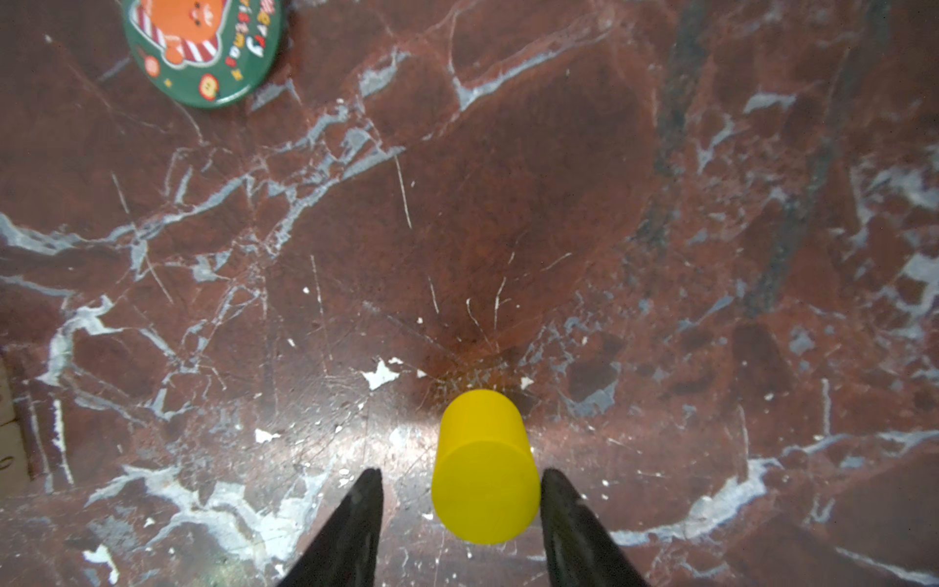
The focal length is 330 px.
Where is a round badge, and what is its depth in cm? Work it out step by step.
Location: (203, 47)
Edge pixels: (131, 54), (275, 54)
Size in pixels = 275 − 131 = 144 px
Actual size ≈ 4.4 cm
Depth = focal length × actual size / size in pixels = 330 × 4.4 / 144 = 10.1 cm
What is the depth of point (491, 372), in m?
0.12
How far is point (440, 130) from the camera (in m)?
0.11
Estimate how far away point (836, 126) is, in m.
0.10
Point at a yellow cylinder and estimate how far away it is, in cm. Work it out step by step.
Location: (484, 487)
Edge pixels: (435, 466), (535, 466)
Size in pixels = 535 − 435 = 100 px
Actual size ≈ 2.7 cm
Depth = focal length × actual size / size in pixels = 330 × 2.7 / 100 = 8.9 cm
